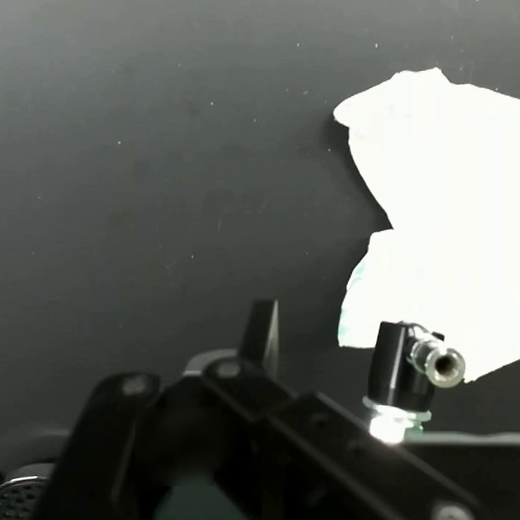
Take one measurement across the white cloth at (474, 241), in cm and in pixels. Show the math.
Actual size: about 21.8 cm
Endpoints: (471, 85), (477, 377)
Size in pixels = sqrt((477 - 471)^2 + (377 - 85)^2) = 292 px
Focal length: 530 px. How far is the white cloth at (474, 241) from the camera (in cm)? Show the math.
Distance = focal length * actual size / size in pixels = 530 * 21.8 / 292 = 39.6 cm
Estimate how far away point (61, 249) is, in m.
0.363
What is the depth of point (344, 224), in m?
0.375
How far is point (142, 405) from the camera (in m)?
0.101
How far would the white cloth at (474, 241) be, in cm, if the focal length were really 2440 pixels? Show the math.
Distance = focal length * actual size / size in pixels = 2440 * 21.8 / 292 = 182.2 cm
